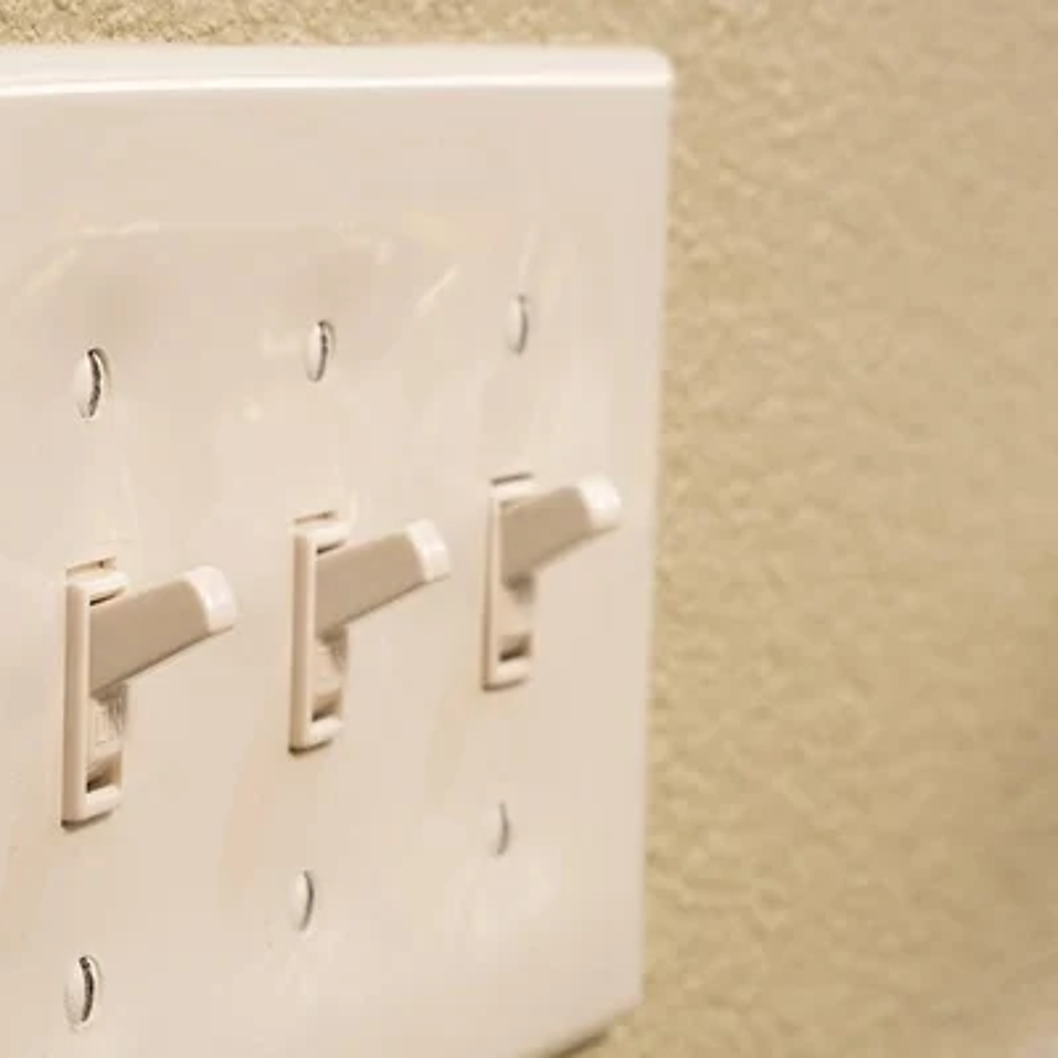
1. The switch lever @ (120,659) — how wide is it in reality? Answer in cm.
0.8 centimetres
2. Tell me the distance from the viewpoint to the switch lever @ (120,659). Answer in cm.
38.1 centimetres
3. I need the length of the switch lever @ (120,659). Answer in cm.
2.8 centimetres
